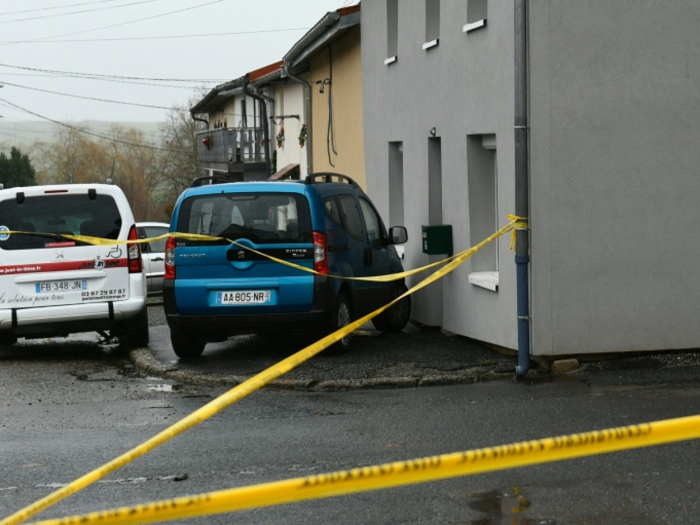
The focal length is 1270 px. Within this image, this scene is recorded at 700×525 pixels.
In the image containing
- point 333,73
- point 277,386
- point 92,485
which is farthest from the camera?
point 333,73

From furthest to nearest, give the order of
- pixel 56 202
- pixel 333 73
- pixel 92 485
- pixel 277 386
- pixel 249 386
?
pixel 333 73 > pixel 56 202 > pixel 277 386 > pixel 92 485 > pixel 249 386

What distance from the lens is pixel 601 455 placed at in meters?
7.43

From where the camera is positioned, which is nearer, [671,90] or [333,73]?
[671,90]

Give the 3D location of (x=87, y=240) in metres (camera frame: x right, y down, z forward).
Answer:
(-2.79, -0.23, 13.46)

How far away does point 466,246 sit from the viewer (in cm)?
1337

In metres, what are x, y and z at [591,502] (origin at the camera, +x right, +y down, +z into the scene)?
(1.20, 1.19, 6.28)

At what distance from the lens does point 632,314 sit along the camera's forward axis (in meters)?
11.3

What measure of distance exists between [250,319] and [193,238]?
3.19 feet

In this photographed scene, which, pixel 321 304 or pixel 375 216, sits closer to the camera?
pixel 321 304

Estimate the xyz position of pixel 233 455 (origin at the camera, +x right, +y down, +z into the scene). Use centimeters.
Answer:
(-72, 119, 784)

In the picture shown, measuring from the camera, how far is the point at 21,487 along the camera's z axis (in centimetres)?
708

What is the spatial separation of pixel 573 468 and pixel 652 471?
0.42 m

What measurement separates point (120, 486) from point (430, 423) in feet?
8.49

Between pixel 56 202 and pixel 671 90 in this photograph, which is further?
pixel 56 202

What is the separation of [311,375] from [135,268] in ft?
10.9

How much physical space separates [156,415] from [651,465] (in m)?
4.09

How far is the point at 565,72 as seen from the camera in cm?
1106

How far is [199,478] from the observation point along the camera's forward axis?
23.6 feet

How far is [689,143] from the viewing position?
1134 cm

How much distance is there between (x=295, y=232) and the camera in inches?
480

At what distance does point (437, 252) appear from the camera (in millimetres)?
13779

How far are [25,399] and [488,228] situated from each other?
5.17 meters
